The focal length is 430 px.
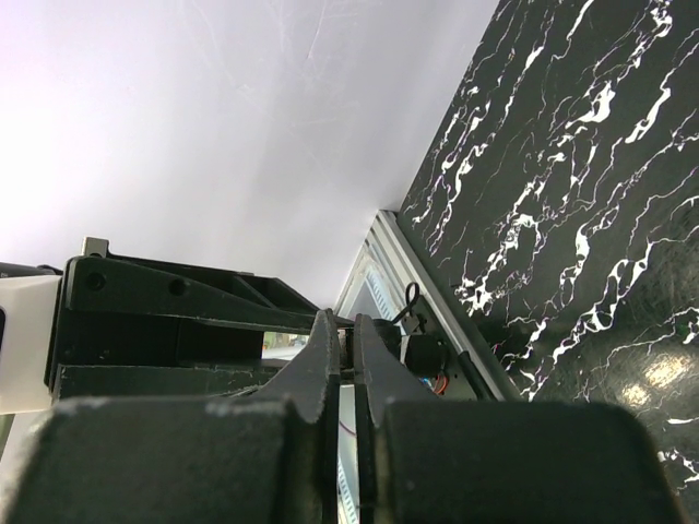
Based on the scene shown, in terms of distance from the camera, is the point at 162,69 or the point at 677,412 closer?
the point at 677,412

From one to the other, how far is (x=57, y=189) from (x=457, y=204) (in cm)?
58.7

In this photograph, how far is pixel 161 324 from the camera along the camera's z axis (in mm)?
198

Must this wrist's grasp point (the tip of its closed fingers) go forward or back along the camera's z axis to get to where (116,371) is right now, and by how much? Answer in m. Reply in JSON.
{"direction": "forward", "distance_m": 0.028}

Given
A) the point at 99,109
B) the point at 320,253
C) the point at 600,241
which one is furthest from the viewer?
the point at 320,253

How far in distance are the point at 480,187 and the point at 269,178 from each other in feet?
1.112

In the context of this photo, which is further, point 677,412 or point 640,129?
point 640,129

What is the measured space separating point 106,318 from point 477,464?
0.636ft

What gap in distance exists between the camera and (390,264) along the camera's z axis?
771 mm

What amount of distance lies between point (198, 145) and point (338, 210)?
26.7 centimetres

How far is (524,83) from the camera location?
51.9cm

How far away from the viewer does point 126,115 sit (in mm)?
580

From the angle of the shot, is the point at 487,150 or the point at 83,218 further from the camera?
the point at 83,218

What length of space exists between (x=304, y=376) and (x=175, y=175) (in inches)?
25.55

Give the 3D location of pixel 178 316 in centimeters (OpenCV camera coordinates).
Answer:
(-7.5, 2.1, 18.2)

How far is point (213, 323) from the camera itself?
0.599ft

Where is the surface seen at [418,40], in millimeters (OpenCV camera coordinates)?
(94, -329, 618)

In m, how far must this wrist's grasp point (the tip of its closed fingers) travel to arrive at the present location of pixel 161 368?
0.090

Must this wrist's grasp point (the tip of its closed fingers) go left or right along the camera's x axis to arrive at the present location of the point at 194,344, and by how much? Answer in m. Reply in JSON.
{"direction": "left", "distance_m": 0.075}

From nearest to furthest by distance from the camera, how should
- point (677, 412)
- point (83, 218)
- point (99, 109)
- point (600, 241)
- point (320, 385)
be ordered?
point (320, 385) → point (677, 412) → point (600, 241) → point (99, 109) → point (83, 218)

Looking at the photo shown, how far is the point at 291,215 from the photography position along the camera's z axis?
772 mm

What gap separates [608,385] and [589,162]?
0.223 meters

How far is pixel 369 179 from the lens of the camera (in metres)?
0.764

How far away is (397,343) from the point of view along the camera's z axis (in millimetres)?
563

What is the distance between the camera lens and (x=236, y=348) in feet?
0.711

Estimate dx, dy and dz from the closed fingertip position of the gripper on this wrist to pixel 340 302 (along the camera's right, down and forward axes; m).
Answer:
(-0.029, 0.061, 0.806)

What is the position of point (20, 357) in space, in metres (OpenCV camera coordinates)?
(-0.138, 0.038, 0.175)
